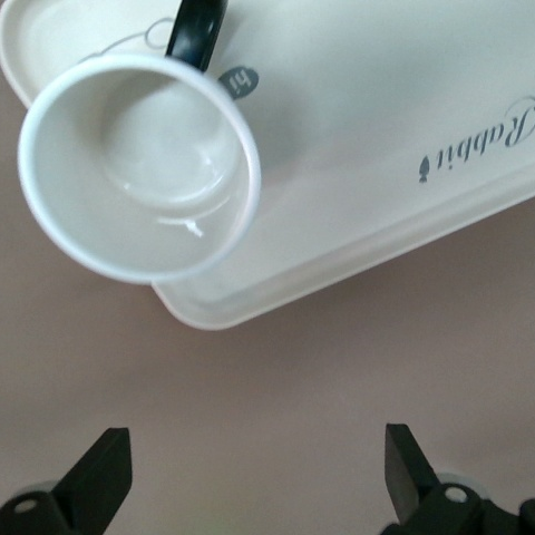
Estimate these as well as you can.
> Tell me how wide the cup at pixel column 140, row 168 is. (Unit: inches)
About 3.8 inches.
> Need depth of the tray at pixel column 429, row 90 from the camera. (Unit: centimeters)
About 26.0 centimeters.
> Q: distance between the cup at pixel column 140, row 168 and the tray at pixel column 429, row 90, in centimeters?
About 18.0 centimeters.
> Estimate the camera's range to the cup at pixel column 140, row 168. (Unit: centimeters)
About 25.7 centimeters.
